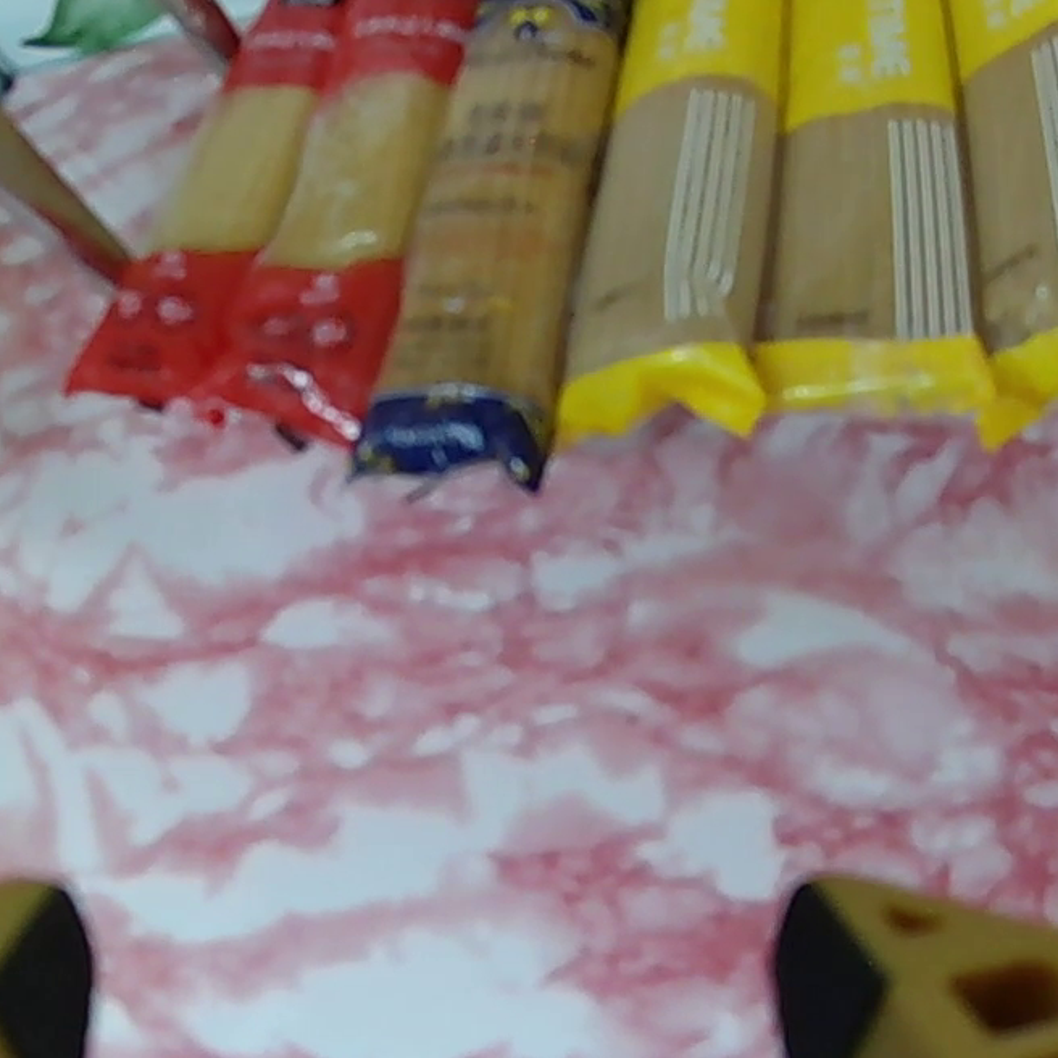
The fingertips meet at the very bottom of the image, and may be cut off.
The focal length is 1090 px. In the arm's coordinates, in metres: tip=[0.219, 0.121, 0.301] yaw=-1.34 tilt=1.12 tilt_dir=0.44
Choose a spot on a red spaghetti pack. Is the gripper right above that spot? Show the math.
Red spaghetti pack: at (313, 318)
Where the gripper would land: (774, 1020)
Gap right in the picture ~ -0.134 m
Gap up in the picture ~ 0.272 m
Picture right, in the arm's axes = (cos(yaw), sin(yaw)) = (cos(-1.34), sin(-1.34)) = (0.229, -0.973)
Picture up, in the arm's axes = (-sin(yaw), cos(yaw)) = (0.973, 0.229)
Move = gap right * picture right + gap up * picture up = -0.134 * (0.229, -0.973) + 0.272 * (0.973, 0.229) = (0.234, 0.193) m
Goal = tip + move = (0.219, 0.121) + (0.234, 0.193) = (0.453, 0.314) m
Distance to move = sqrt(0.234**2 + 0.193**2) = 0.303 m
Lined up (within 0.02 m)? 0.303 >= 0.02, so no
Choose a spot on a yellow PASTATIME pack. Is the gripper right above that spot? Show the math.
Yellow PASTATIME pack: at (679, 226)
Where the gripper would land: (774, 1020)
Gap right in the picture ~ 0.016 m, after correcting for the viewing angle (in raw pixels, the point is left of the landing spot)
Gap up in the picture ~ 0.255 m
Picture right, in the arm's axes = (cos(yaw), sin(yaw)) = (cos(-1.34), sin(-1.34)) = (0.229, -0.973)
Picture up, in the arm's axes = (-sin(yaw), cos(yaw)) = (0.973, 0.229)
Move = gap right * picture right + gap up * picture up = 0.016 * (0.229, -0.973) + 0.255 * (0.973, 0.229) = (0.252, 0.043) m
Goal = tip + move = (0.219, 0.121) + (0.252, 0.043) = (0.471, 0.164) m
Distance to move = sqrt(0.252**2 + 0.043**2) = 0.256 m
Lined up (within 0.02 m)? 0.256 >= 0.02, so no
